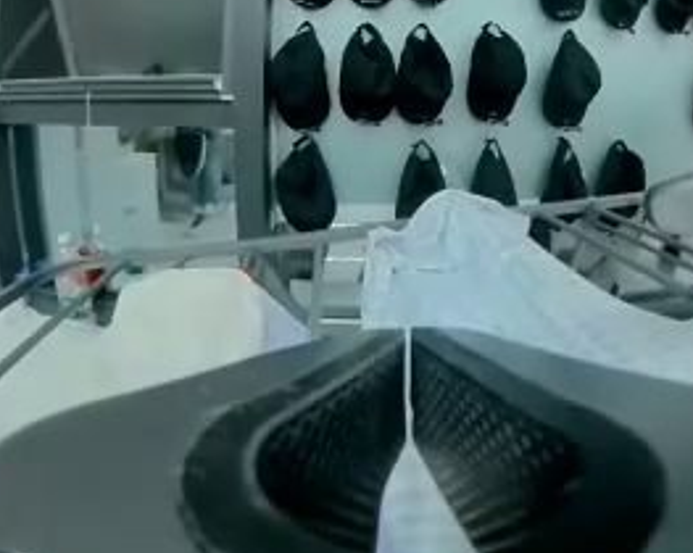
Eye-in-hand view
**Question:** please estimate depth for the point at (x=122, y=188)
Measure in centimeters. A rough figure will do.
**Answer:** 126 centimeters

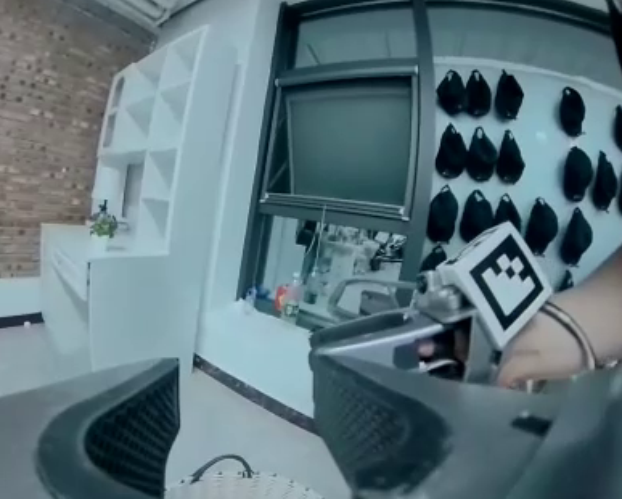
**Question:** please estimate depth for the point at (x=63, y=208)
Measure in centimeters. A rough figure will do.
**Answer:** 109 centimeters

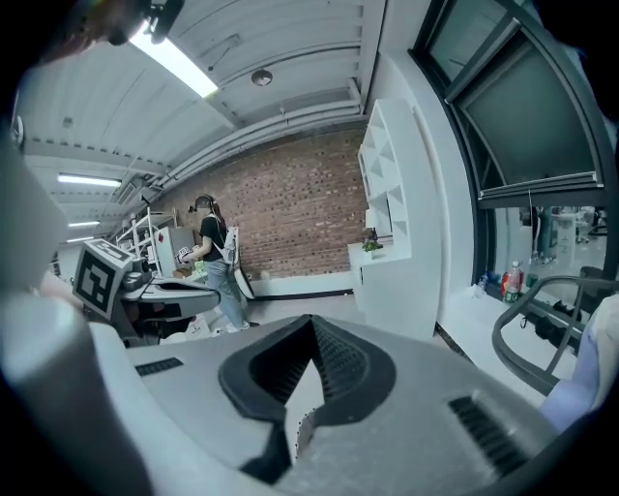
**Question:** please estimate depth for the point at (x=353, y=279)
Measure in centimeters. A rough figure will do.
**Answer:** 177 centimeters

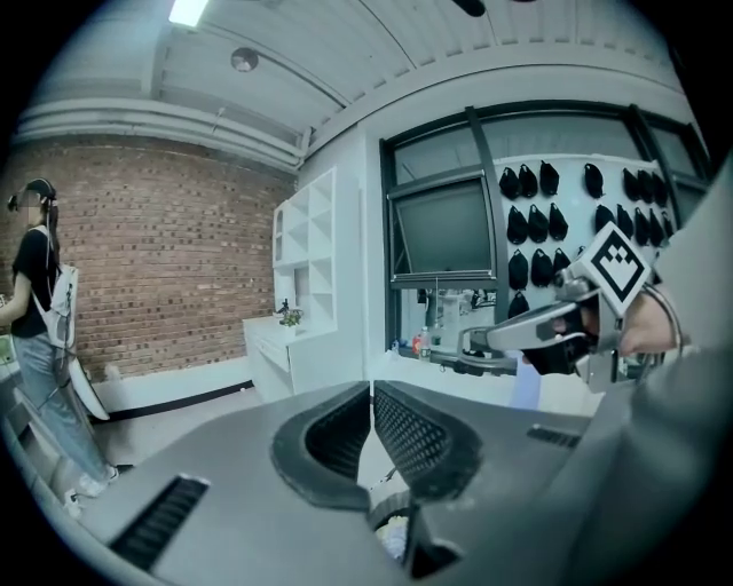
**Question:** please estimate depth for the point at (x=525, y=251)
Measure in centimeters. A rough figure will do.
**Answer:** 95 centimeters

